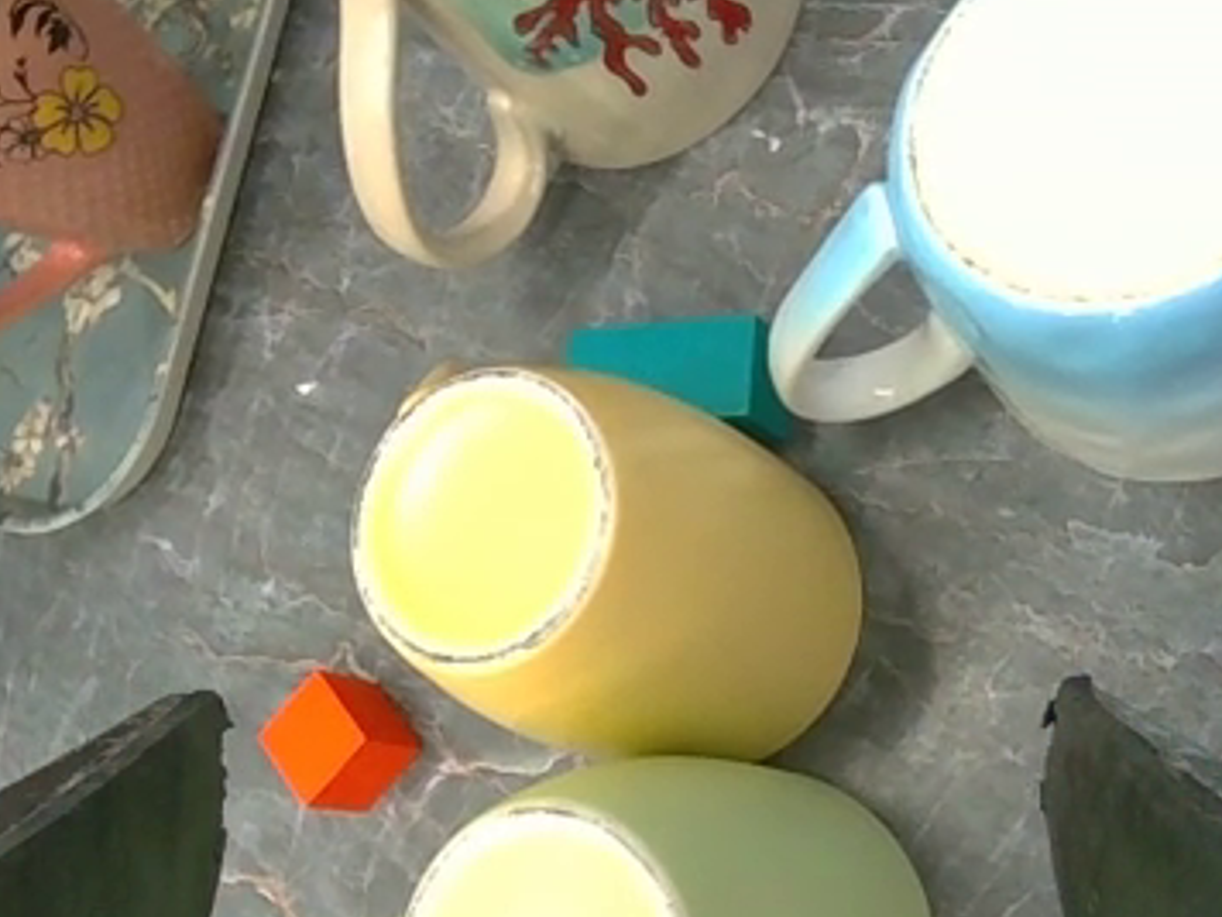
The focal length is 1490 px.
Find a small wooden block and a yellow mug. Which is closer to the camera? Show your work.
Small wooden block: pixel (338, 736), depth ≈ 37.0 cm
Yellow mug: pixel (598, 558), depth ≈ 25.9 cm
Compare the depths: 25.9 < 37.0
Answer: yellow mug
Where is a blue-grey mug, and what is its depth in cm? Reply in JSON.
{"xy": [1134, 207], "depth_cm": 24.2}
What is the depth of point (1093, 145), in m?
0.25
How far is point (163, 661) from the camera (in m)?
0.43
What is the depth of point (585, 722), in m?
0.28
